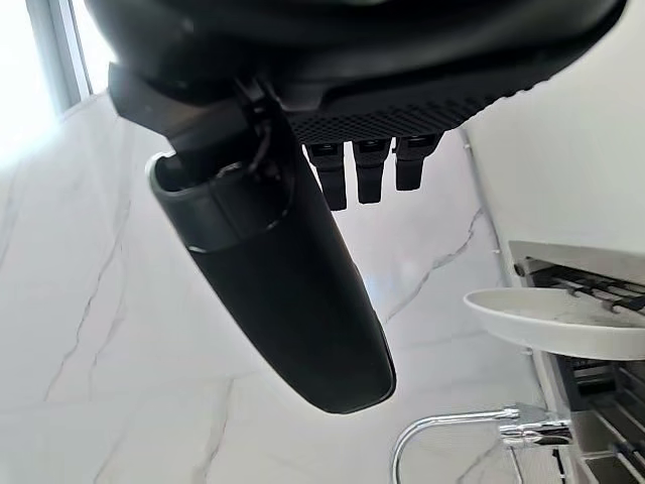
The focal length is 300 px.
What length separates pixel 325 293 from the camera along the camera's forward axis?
0.065 m

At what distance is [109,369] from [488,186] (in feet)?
3.105

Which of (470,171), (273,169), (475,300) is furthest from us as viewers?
(470,171)

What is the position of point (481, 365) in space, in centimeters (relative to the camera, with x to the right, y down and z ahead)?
(30.8, 22.1, 58.7)

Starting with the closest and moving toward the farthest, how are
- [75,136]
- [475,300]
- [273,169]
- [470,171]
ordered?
[273,169] → [475,300] → [470,171] → [75,136]

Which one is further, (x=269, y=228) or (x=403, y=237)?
(x=403, y=237)

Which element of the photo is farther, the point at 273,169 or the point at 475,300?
the point at 475,300

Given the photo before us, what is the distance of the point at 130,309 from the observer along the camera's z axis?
74.6cm

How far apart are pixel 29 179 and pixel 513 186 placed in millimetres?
1158

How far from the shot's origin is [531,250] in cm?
41.2

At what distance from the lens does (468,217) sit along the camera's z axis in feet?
1.930

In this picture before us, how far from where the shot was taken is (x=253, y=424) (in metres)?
0.679

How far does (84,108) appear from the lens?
2.602 feet

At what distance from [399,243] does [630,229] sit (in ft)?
1.369

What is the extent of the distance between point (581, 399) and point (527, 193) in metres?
0.297

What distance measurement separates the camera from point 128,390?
746 millimetres

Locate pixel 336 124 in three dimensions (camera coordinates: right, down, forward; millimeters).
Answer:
(3, -30, 73)

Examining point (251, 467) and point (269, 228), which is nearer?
point (269, 228)

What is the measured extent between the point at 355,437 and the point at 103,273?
717 millimetres

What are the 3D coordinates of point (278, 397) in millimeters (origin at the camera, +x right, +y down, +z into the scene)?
(-94, 320, 664)

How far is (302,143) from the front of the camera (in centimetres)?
8.7

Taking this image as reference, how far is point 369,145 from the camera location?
5.19 inches

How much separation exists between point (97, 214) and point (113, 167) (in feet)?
0.412
